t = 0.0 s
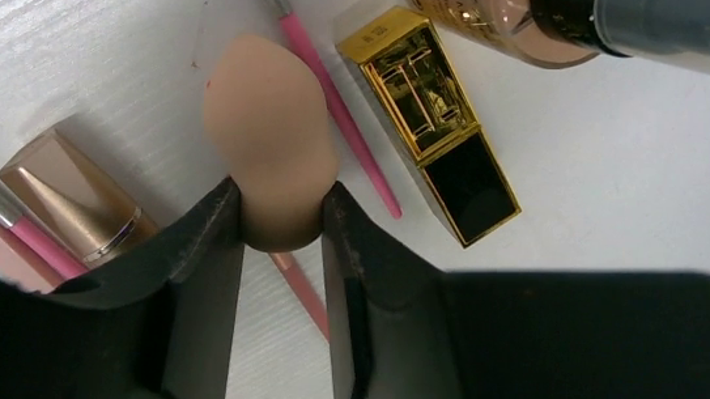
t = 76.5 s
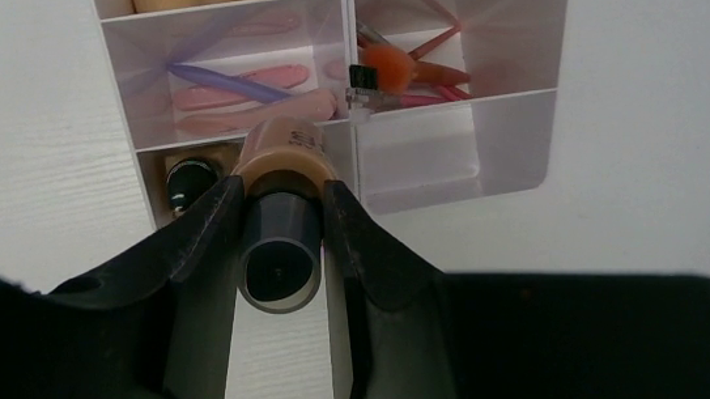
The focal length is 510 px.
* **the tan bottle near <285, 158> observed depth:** 14.4 cm.
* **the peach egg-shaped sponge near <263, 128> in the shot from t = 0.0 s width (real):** 3.0 cm.
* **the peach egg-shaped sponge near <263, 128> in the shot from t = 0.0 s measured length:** 5.8 cm.
